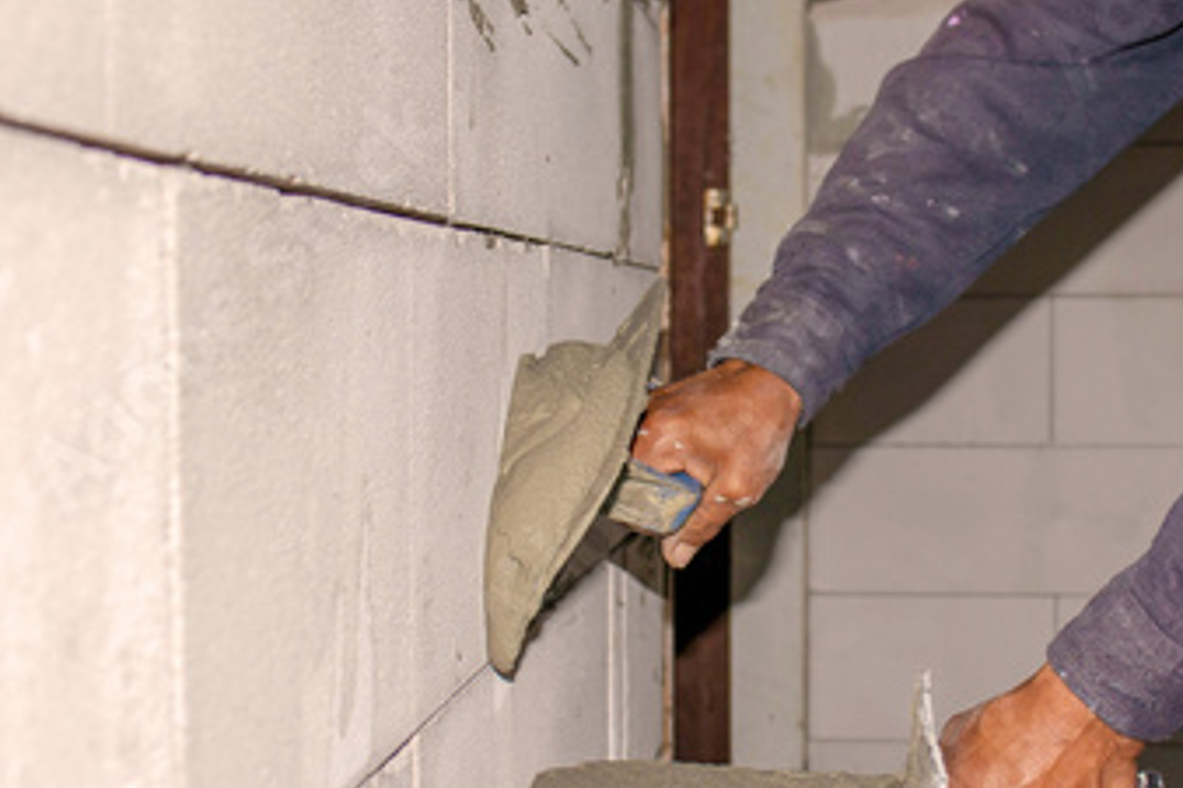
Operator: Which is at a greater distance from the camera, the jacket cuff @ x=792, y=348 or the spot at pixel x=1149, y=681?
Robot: the jacket cuff @ x=792, y=348
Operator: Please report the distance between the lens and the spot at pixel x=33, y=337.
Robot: 0.97 m or so.
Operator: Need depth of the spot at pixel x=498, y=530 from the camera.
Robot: Roughly 1.44 m from the viewpoint.
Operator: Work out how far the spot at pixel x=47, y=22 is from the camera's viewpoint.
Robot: Depth: 0.97 m.
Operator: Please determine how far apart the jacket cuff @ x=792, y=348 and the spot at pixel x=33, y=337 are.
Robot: About 0.77 m apart.
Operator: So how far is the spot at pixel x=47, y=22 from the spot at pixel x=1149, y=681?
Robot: Best guess: 0.76 m.
